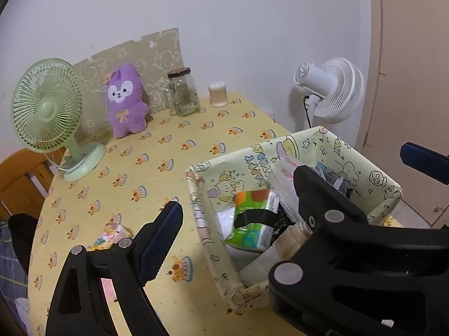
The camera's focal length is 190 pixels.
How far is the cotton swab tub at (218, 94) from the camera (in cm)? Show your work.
Physical size ≈ 7.9 cm
Opposite edges: (216, 82), (219, 107)
Apparent size = √((219 − 216)² + (107 − 82)²) = 25 px
Distance = focal length × physical size ÷ apparent size = 190 × 7.9 ÷ 25 = 60.0 cm
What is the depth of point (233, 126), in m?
0.480
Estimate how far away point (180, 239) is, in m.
0.237
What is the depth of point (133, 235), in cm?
23.8
